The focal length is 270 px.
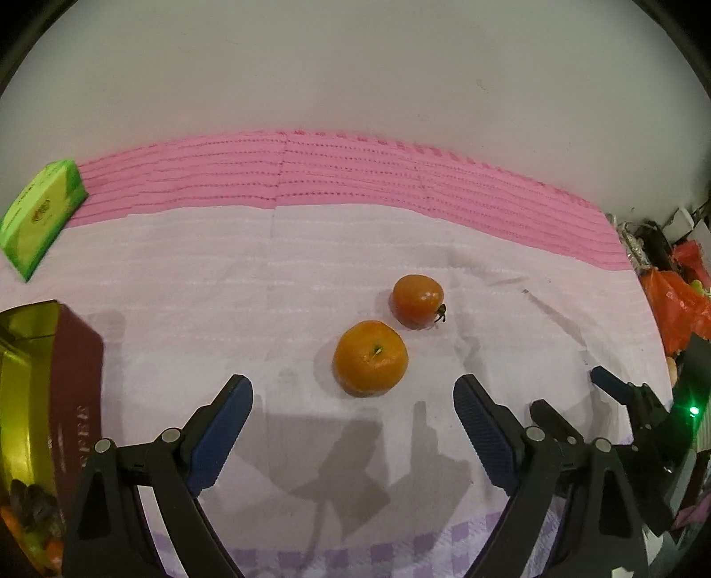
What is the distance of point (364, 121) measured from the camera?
278 millimetres

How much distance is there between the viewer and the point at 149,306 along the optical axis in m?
0.151

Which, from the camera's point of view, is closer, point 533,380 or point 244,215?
point 533,380

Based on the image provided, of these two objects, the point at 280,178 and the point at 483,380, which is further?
the point at 280,178

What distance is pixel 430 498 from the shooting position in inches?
4.90

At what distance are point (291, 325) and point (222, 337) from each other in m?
0.044

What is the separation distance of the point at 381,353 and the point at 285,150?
24.1 cm

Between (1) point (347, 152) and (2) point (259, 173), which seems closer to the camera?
(2) point (259, 173)

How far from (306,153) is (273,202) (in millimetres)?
89

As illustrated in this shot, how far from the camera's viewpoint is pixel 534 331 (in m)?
0.192

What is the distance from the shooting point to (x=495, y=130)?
0.924ft

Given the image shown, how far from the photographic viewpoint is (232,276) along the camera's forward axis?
0.572 ft

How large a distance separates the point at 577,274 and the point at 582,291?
0.024m

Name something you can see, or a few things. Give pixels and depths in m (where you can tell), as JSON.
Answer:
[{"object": "tin", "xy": [66, 382]}, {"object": "green box", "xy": [42, 218]}, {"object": "tomato", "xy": [417, 301], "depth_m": 0.163}, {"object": "orange", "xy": [371, 358], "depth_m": 0.132}, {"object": "cloth", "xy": [221, 284], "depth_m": 0.170}]

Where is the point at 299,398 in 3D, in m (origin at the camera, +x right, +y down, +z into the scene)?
(-0.030, 0.054, 0.144)

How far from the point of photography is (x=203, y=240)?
7.27 inches

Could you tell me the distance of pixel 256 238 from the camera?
193 millimetres

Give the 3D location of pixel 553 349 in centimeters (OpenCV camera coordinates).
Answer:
(17.2, 4.1, 18.8)
